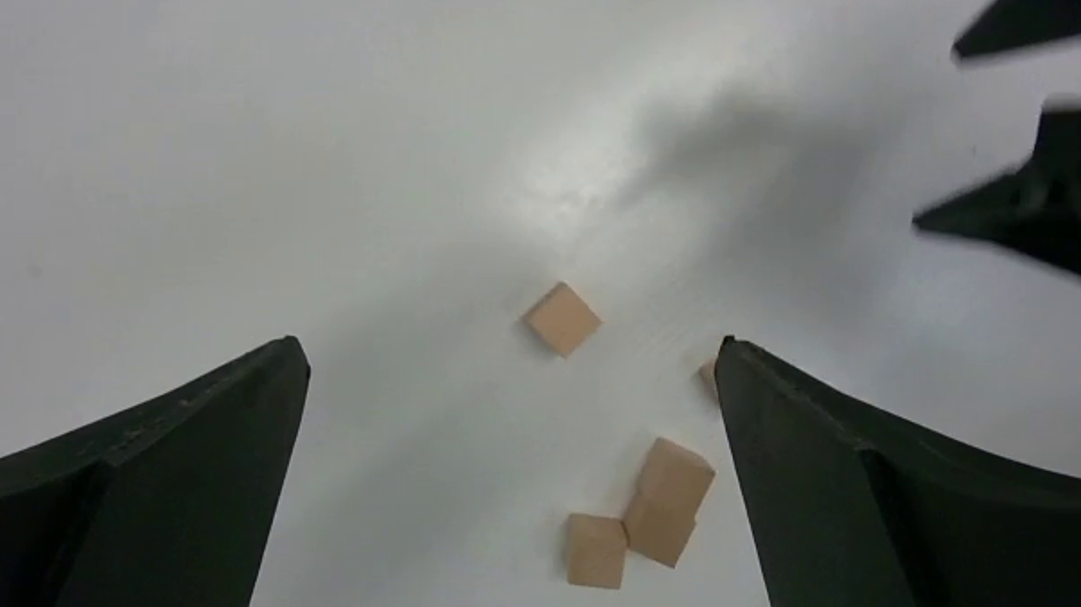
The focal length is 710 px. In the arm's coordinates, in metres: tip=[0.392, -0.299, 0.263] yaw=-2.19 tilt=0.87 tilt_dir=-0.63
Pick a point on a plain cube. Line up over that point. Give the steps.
Plain cube: at (597, 539)
Spot straight below the gripper: (517, 299)
Error right in the image ≈ 0.043 m
Error up in the image ≈ -0.131 m
Image right, in the arm's axes = (cos(yaw), sin(yaw)) = (cos(-2.19), sin(-2.19)) = (-0.580, -0.814)
Image up, in the arm's axes = (-sin(yaw), cos(yaw)) = (0.814, -0.580)
Move = error right × image right + error up × image up = 0.043 × (-0.580, -0.814) + (-0.131) × (0.814, -0.580) = (-0.132, 0.041) m
Goal = tip + move = (0.392, -0.299) + (-0.132, 0.041) = (0.260, -0.258) m
Distance to move = √((-0.132)² + 0.041²) = 0.138 m
Lined up before the move (within 0.02 m)? 0.138 ≥ 0.02, so no
